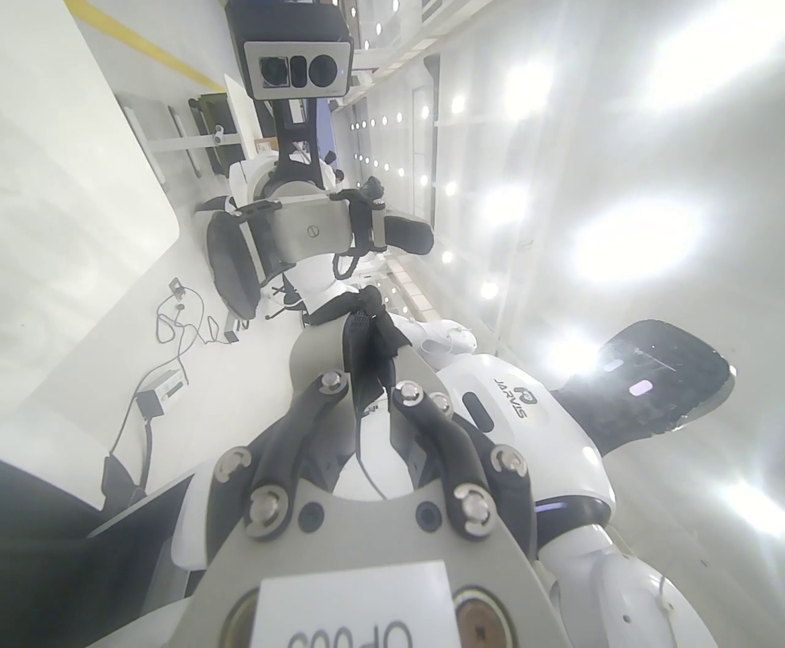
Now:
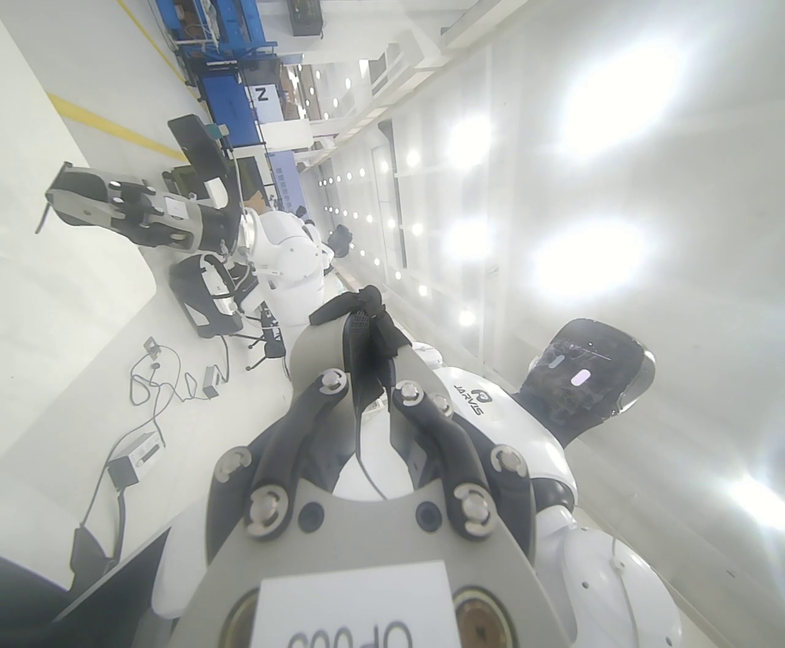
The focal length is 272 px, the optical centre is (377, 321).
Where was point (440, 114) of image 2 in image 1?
[498, 51]
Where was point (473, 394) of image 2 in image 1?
[516, 392]
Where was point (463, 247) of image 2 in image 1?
[499, 215]
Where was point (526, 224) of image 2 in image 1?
[575, 195]
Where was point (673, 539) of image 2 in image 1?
[657, 528]
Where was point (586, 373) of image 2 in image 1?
[648, 384]
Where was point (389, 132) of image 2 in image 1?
[435, 70]
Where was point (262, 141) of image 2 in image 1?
hidden
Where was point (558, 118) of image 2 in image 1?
[642, 66]
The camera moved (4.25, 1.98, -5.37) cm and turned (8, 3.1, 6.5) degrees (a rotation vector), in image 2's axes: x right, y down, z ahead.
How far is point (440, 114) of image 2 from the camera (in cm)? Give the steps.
Match in image 1: (498, 51)
Lens distortion: small
Corrected for the turn = (498, 51) rotated by (-8, -3.1, -6.5) degrees = (443, 112)
Disparity in x = 443 − 440 = 3 px, too small to triangulate
Depth by eye ≈ 490.6 cm
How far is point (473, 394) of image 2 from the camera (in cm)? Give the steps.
Match in image 1: (516, 392)
Lens distortion: small
Corrected for the turn = (516, 392) rotated by (-8, -3.1, -6.5) degrees = (513, 416)
Disparity in x = 513 − 473 = 40 px
Pixels from centre = 513 − 377 = 136 px
Depth = (focal length × move right − pixels from centre × move ahead) / disparity = (272 × 4.25 − 136 × (-5.37)) / 40 = (1156 − (-730.32)) / 40 = 1886.32 / 40 = 47.2 cm
